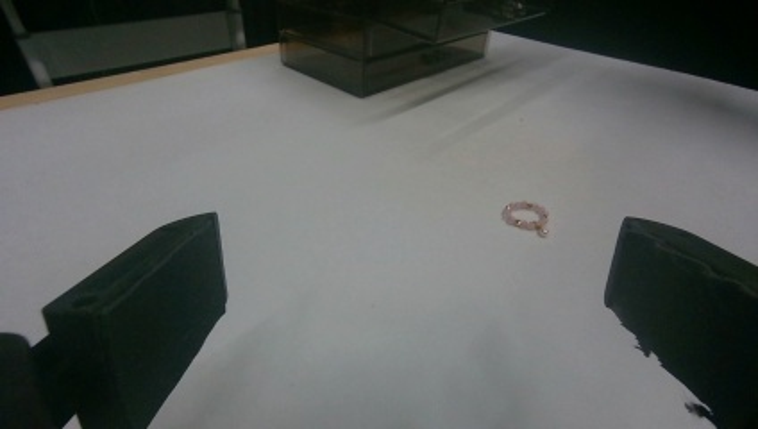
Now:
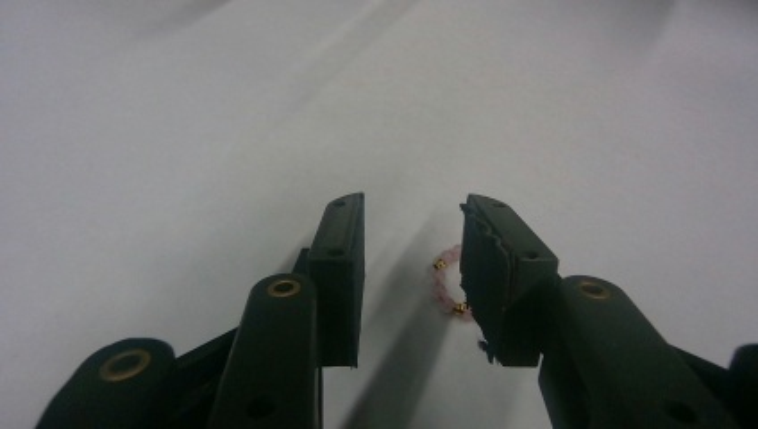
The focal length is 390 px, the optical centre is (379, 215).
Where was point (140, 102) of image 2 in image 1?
[360, 145]
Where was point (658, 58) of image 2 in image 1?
[639, 152]
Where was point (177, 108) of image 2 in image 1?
[377, 148]
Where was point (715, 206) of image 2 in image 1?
[667, 211]
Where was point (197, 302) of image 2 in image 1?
[395, 208]
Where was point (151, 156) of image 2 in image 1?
[368, 162]
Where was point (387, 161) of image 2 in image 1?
[480, 175]
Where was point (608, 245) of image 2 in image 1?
[600, 216]
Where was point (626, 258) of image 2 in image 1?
[610, 222]
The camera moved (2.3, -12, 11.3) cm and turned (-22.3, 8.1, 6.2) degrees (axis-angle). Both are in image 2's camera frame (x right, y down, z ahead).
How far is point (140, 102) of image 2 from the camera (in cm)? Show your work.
Same point in image 1: (360, 145)
Lens distortion: small
Without the rotation = (360, 145) rotated by (22.3, -8.1, -6.2) degrees = (277, -30)
Parallax in x = 277 − 140 = 137 px
Pixels from centre = 277 − 379 = -102 px
Depth = (focal length × move right − pixels from centre × move ahead) / parallax = (390 × 2.3 − (-102) × 11.3) / 137 = (897 − (-1152.6)) / 137 = 2049.6 / 137 = 15.0 cm
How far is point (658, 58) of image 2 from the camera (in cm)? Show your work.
Same point in image 1: (639, 152)
Lens distortion: small
Without the rotation = (639, 152) rotated by (22.3, -8.1, -6.2) degrees = (583, -39)
Parallax in y = -39 − 58 = -97 px
Pixels from centre = -39 − 215 = -254 px
Depth = (focal length × move down − pixels from centre × move ahead) / parallax = (390 × (-12) − (-254) × 11.3) / (-97) = (-4680 − (-2870.2)) / (-97) = -1809.8 / (-97) = 18.7 cm
